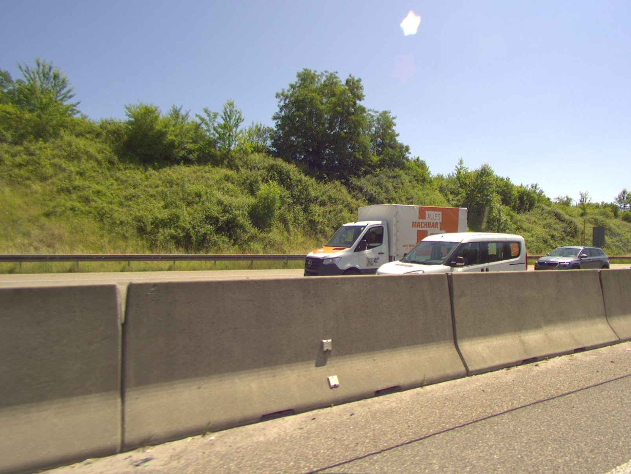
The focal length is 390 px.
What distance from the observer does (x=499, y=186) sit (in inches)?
1775

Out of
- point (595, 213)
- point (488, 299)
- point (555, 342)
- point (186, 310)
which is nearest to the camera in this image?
point (186, 310)

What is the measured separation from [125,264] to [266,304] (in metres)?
17.0

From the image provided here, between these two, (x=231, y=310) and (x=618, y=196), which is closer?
(x=231, y=310)

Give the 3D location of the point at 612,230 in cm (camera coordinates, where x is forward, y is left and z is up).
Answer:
(4855, -3866, 84)

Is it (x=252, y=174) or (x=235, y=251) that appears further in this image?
(x=252, y=174)

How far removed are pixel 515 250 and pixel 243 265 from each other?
14170 mm

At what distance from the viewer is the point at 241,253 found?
20.8 metres

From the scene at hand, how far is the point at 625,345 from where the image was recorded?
5.63 metres

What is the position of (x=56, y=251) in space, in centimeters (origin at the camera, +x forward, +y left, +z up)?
(1724, 1104, -57)

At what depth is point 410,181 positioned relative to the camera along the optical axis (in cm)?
3830

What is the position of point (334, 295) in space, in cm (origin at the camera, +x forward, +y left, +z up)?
(390, -20, -57)

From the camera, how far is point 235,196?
2756 centimetres

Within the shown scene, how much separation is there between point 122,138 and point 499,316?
34053 mm

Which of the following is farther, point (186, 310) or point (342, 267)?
point (342, 267)

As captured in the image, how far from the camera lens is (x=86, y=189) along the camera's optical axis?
24767mm

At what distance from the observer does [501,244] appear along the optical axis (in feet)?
36.1

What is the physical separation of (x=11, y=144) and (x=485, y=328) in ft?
104

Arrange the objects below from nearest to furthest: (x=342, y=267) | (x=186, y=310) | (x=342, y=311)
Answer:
(x=186, y=310) < (x=342, y=311) < (x=342, y=267)

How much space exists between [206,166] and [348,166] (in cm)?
1396

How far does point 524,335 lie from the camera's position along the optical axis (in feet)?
16.8

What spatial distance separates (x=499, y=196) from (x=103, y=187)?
133 ft

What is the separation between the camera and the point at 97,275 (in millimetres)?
14756
